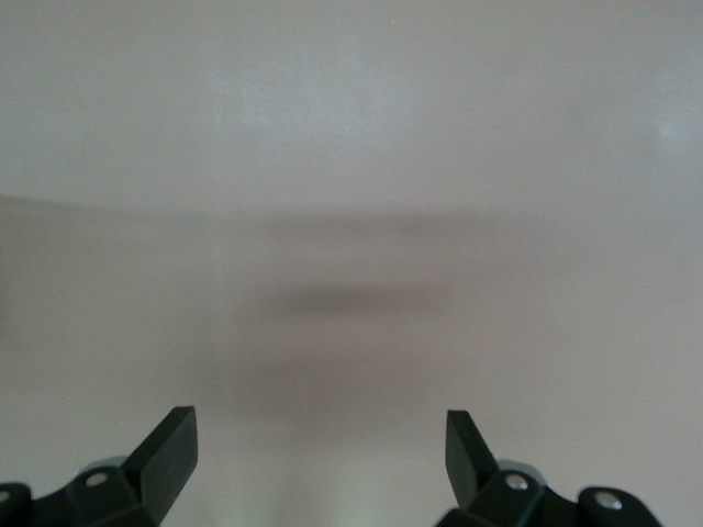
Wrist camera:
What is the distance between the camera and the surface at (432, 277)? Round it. 55 cm
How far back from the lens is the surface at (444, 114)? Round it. 50 cm
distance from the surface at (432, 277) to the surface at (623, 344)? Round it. 29 cm
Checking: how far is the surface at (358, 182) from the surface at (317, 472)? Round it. 42 cm
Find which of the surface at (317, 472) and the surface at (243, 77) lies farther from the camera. the surface at (317, 472)
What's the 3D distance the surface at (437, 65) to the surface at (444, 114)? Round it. 6 cm
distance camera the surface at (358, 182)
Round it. 52 cm
